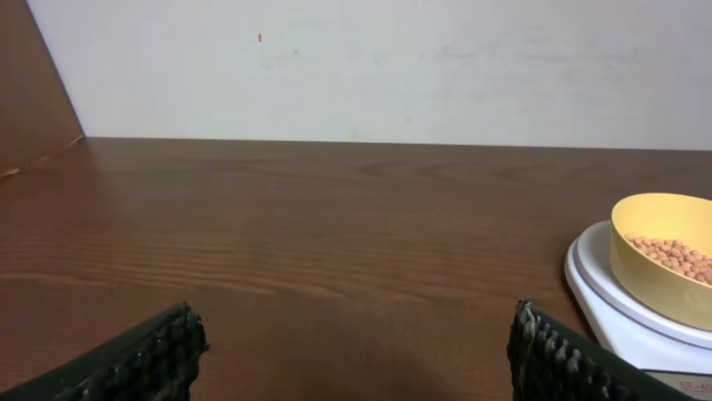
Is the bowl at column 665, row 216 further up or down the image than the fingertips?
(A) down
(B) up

(B)

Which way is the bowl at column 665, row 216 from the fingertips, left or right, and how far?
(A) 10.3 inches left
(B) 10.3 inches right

(B)

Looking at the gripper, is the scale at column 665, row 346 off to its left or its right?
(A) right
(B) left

(A)

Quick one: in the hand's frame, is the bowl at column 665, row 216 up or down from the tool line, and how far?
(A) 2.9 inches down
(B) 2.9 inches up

(A)

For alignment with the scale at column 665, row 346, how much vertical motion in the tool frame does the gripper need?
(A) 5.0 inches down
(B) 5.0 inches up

(A)

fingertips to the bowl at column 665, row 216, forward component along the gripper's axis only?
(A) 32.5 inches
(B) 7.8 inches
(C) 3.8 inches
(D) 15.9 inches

(B)

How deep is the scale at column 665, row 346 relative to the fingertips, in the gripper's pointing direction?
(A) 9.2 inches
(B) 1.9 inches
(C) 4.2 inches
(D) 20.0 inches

(C)

